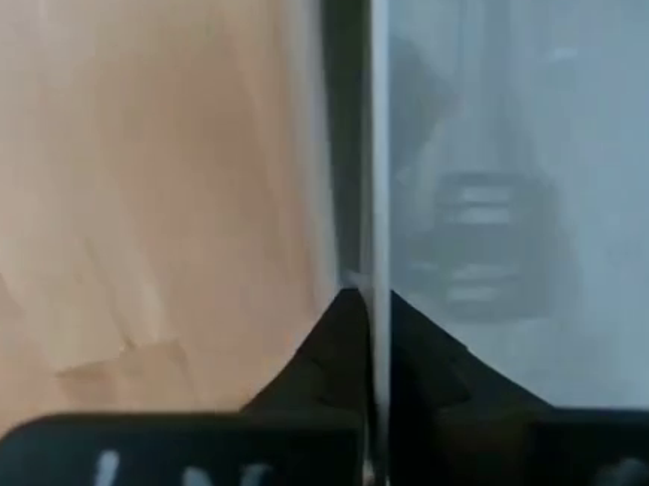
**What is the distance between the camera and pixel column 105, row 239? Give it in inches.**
Around 6.3 in.

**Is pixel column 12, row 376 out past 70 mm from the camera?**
Yep.

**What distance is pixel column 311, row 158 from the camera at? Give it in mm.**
Around 164 mm.

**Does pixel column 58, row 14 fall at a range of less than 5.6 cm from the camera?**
Nope.

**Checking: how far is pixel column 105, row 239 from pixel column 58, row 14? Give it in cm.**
Around 6.8 cm.

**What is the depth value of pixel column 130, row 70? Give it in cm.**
Around 14.0 cm.

